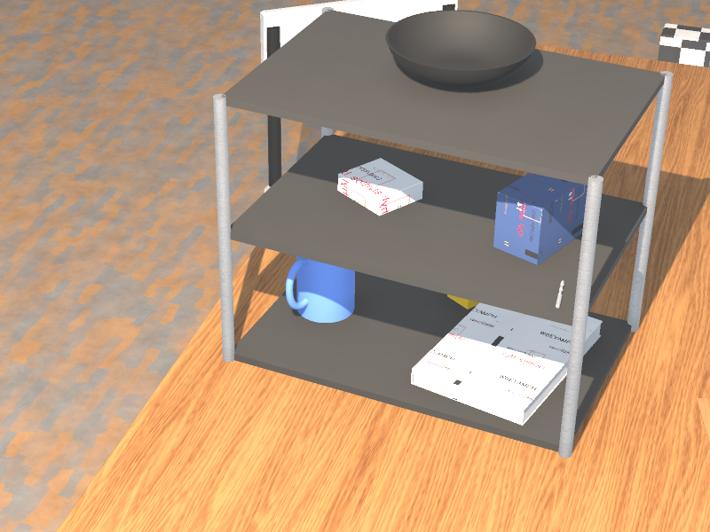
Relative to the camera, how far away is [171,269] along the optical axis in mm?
3824

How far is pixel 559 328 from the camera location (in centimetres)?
204.6

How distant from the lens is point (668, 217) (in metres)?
2.373

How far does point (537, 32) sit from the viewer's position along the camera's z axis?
512.7cm

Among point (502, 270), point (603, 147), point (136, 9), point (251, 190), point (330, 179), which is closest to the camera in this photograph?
point (603, 147)

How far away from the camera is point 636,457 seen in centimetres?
187.4

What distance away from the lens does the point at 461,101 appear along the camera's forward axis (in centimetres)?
183.3

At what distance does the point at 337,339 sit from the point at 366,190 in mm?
218

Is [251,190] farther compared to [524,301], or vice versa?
[251,190]

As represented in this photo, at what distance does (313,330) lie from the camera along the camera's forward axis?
207.7 cm

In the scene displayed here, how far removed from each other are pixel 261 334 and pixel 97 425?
51.86 inches

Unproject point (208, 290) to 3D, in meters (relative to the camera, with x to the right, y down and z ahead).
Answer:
(-0.358, 0.060, 3.747)

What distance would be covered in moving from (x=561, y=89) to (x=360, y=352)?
44.3 centimetres

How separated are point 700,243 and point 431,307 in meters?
0.460

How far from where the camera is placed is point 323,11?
6.771ft

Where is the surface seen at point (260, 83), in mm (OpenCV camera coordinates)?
(-115, -222, 1866)

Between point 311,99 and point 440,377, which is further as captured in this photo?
point 440,377
